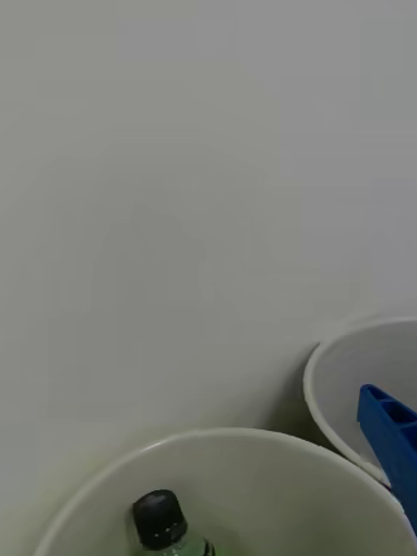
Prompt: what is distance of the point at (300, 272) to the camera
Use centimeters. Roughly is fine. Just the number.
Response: 38

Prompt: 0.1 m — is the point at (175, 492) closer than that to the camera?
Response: no

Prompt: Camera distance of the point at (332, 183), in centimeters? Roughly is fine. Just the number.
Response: 37

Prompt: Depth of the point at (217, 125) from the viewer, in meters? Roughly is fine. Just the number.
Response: 0.30

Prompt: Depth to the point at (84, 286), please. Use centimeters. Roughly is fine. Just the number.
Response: 28

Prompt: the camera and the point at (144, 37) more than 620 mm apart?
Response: no

